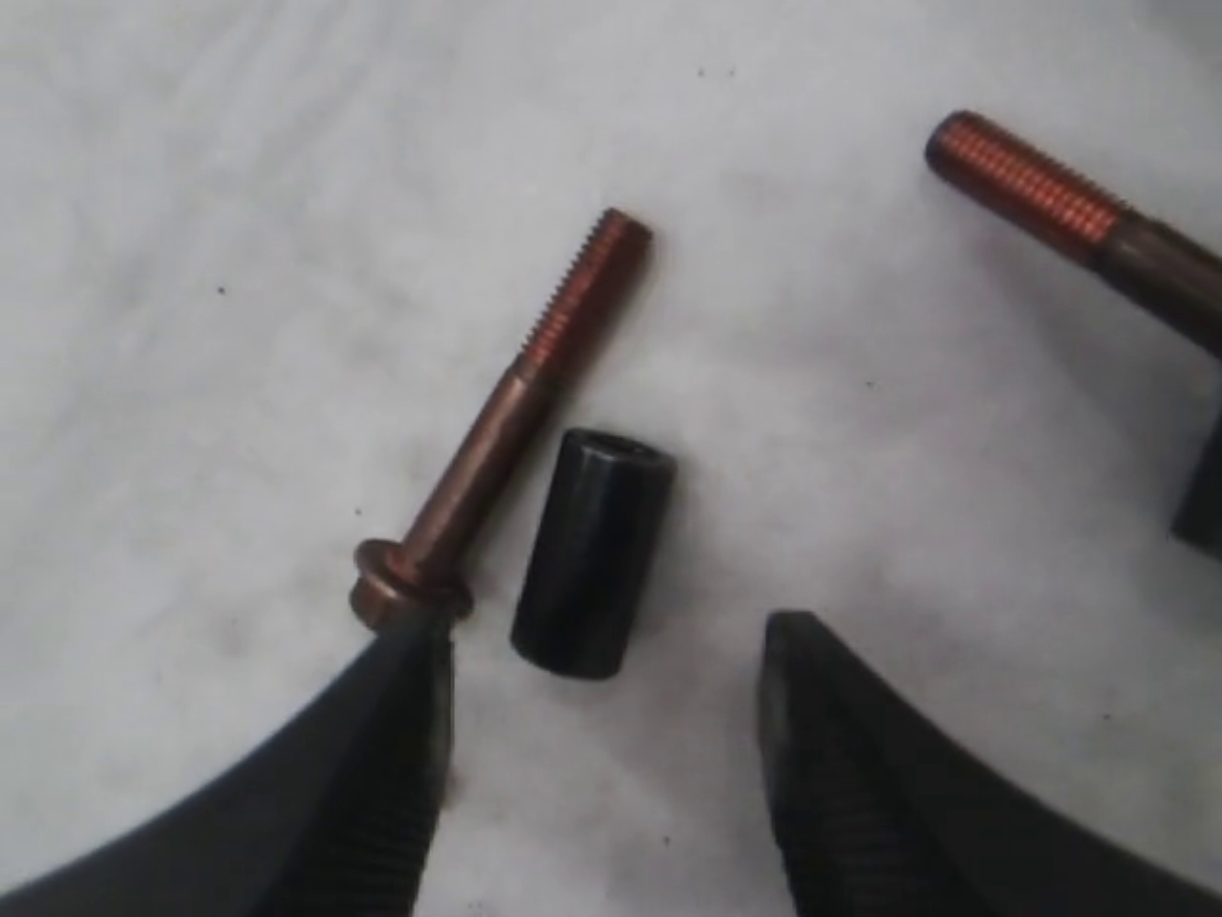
Before the grasp: does the short black sleeve fit within a 4.1 centimeters grip aperture? Answer in JSON. Answer: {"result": true}
Estimate the physical length of the short black sleeve from the picture. Report lengths in cm. Answer in JSON. Answer: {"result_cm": 3.6}
How far away does the copper bolt sit from the point where this was shot? Report lengths in cm. Answer in JSON. Answer: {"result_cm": 14.2}
